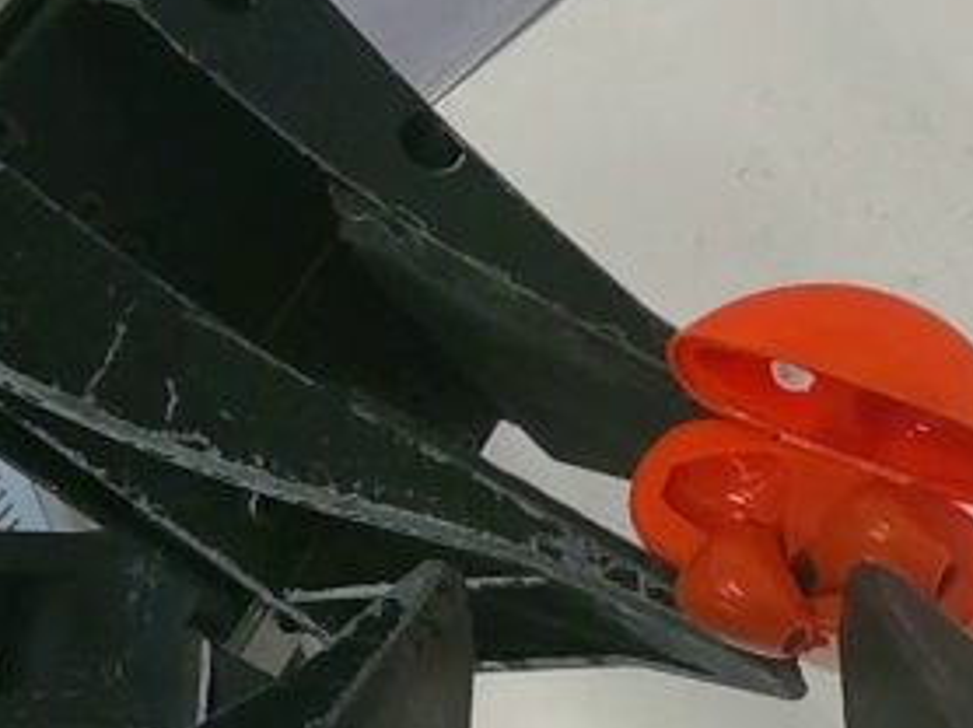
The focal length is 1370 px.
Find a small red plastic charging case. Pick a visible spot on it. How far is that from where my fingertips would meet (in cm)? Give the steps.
Where the fingertips would meet: pixel (657, 591), depth ~ 14.9 cm
Small red plastic charging case: pixel (855, 435), depth ~ 17.0 cm
Forward = object depth - fingertip depth = 17.0 - 14.9 = 2.1 cm
Right of the fingertips ~ 2.5 cm
Down from the fingertips ~ -1.7 cm
Total distance = sqrt(forward**2 + right**2 + down**2) = sqrt(2.1**2 + 2.5**2 + (-1.7)**2) = 3.7 cm
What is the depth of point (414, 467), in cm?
17.5
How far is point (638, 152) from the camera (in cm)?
60.0
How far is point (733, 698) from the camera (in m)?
0.47
